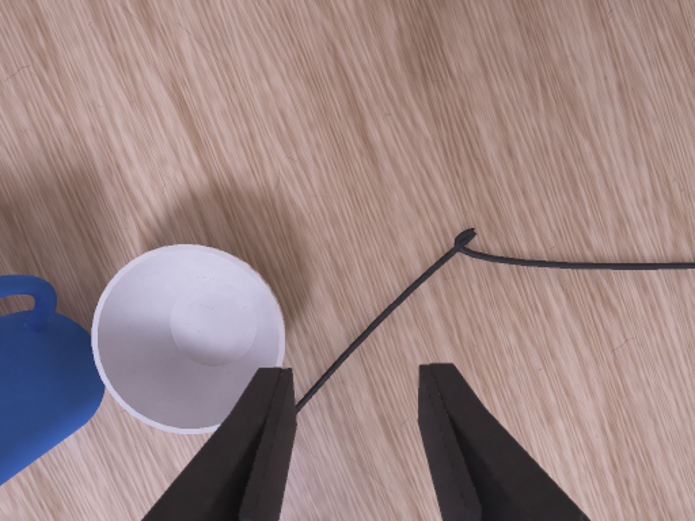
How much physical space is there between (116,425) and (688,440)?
37.3cm

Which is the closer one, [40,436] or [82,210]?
[40,436]

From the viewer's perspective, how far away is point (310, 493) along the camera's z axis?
25.2cm

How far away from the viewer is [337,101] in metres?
0.235

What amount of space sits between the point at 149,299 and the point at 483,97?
0.775ft

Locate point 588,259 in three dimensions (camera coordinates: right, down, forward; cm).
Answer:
(15.2, 0.0, 24.2)

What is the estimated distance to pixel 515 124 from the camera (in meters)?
0.237

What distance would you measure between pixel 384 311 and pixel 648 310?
0.553ft

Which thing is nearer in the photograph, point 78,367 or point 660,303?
point 78,367

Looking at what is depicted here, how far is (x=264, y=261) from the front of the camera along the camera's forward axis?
0.792ft

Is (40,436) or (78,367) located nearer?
(40,436)

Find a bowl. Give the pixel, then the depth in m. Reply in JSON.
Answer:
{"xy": [185, 335], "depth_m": 0.240}

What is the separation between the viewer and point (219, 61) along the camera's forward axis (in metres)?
0.233

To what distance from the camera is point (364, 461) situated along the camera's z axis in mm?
250

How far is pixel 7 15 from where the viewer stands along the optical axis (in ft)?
0.758

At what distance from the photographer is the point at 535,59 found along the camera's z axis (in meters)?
0.234

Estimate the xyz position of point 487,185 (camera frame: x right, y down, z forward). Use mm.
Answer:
(88, -47, 239)
